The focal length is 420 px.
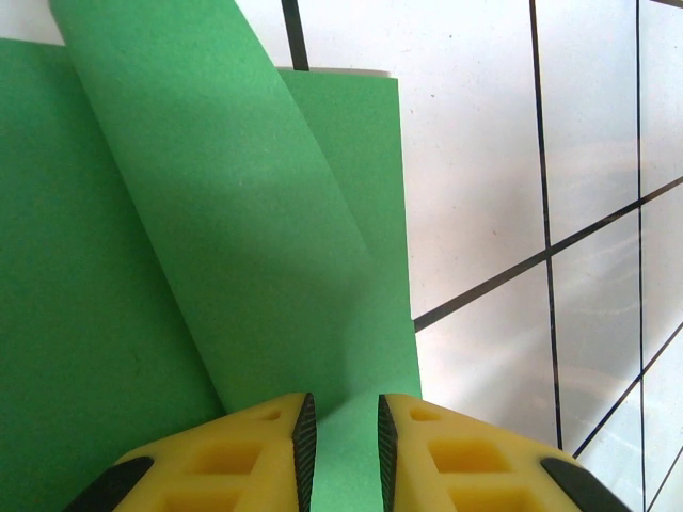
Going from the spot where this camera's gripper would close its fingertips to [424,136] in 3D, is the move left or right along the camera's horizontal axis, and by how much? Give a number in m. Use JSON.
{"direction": "right", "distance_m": 0.021}

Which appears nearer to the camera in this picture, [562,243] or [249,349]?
[249,349]

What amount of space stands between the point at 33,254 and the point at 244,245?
0.107ft

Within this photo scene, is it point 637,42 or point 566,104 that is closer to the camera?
point 566,104

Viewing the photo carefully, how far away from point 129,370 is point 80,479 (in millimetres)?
19

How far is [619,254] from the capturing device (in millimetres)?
207

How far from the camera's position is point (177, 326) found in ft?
0.247

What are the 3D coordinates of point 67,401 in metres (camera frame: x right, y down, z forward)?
(-0.043, 0.023, 0.066)

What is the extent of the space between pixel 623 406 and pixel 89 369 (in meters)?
0.260

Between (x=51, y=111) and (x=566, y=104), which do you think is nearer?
(x=51, y=111)

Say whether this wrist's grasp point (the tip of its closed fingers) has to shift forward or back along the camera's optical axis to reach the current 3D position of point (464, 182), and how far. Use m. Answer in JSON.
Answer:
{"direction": "forward", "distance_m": 0.032}

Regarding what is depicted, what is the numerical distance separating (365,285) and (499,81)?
0.275 feet

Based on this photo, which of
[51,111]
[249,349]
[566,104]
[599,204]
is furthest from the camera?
[599,204]

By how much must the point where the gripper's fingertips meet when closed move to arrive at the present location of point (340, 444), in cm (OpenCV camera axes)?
(-0.1, 1.0, 0.6)

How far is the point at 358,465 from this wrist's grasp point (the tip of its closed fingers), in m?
0.020

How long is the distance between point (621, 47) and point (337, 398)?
8.01 inches

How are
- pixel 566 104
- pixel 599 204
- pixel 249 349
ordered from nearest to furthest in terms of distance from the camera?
1. pixel 249 349
2. pixel 566 104
3. pixel 599 204

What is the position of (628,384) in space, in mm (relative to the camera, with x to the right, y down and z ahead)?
(157, 69, 228)

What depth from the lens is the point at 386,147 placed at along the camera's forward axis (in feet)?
0.340

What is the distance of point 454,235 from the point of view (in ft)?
0.408

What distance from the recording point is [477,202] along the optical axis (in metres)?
0.130

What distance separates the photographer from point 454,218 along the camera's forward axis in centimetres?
12.4

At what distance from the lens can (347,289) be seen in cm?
9.6

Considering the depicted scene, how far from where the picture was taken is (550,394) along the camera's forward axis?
17.1 cm

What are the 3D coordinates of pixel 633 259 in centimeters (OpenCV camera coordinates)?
(15.4, 0.1, 21.9)

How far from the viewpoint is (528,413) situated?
0.161 meters
